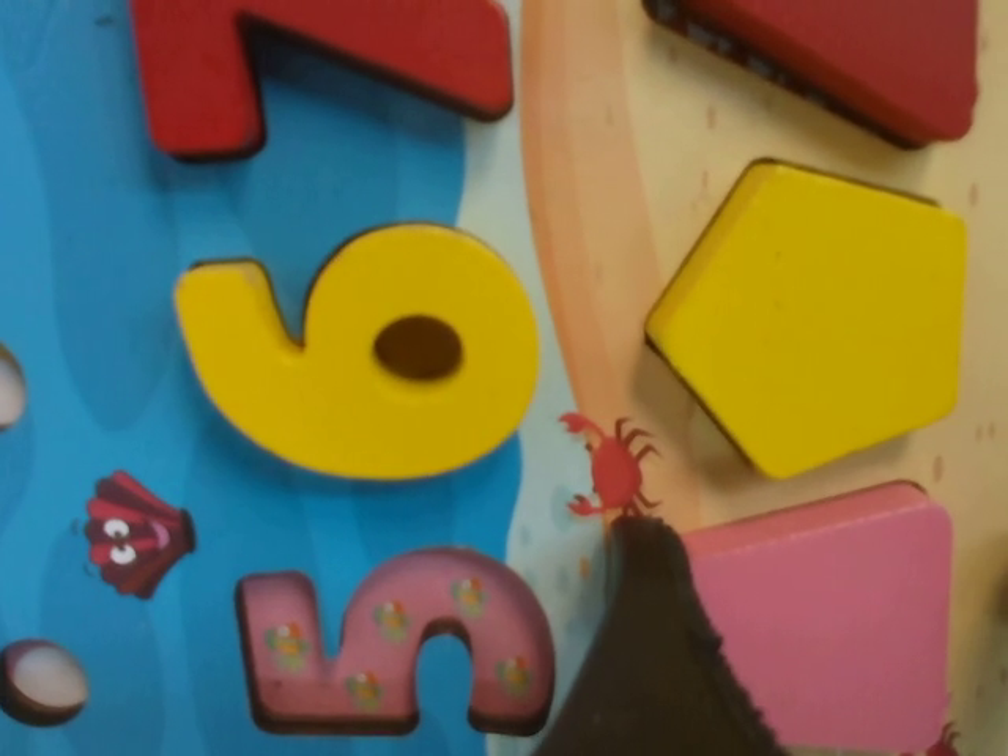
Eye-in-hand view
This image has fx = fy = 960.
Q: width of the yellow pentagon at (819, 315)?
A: 0.035 metres
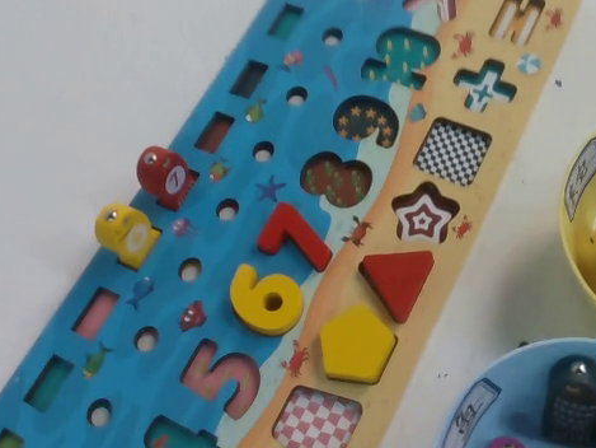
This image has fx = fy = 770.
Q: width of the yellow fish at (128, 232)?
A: 0.024 metres
